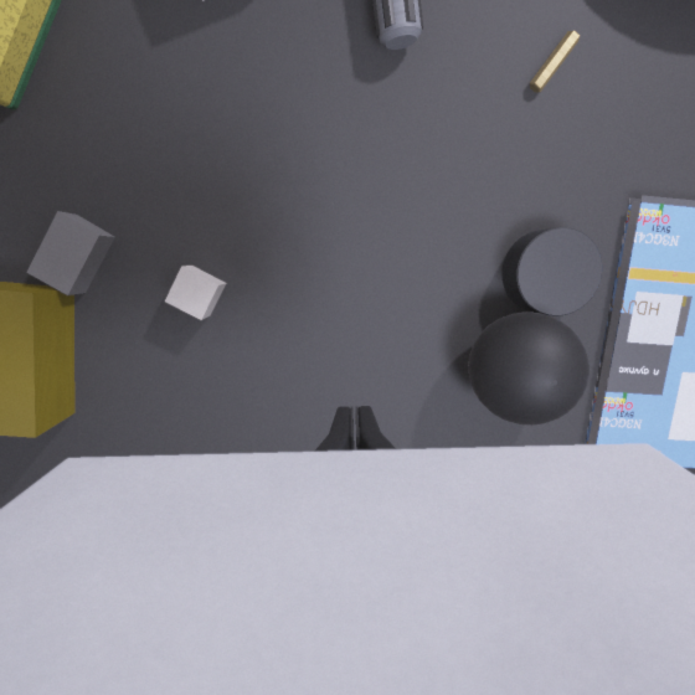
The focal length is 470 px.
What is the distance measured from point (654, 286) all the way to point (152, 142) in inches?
12.50

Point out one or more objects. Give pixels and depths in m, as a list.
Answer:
- block [71,253]: 0.261 m
- ball [529,367]: 0.245 m
- cube [195,292]: 0.267 m

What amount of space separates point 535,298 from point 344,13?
0.197 meters

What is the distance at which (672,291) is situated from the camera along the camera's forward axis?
0.295 m

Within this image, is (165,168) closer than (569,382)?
No

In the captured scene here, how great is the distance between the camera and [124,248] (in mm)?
282

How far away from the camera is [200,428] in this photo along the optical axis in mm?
306

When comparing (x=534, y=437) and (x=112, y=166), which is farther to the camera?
(x=534, y=437)

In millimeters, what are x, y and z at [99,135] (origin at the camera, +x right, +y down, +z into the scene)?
(-143, -122, 270)

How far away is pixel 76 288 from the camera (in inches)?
10.65

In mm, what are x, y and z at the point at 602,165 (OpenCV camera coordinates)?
(158, -113, 290)

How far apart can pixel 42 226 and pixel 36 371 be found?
0.292ft

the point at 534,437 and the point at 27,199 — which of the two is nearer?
the point at 27,199

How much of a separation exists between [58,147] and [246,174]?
0.352 feet

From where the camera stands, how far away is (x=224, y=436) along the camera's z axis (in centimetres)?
30.8

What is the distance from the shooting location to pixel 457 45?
27.3 cm

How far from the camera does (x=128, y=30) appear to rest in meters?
0.261

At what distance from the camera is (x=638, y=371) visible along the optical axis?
0.995 ft
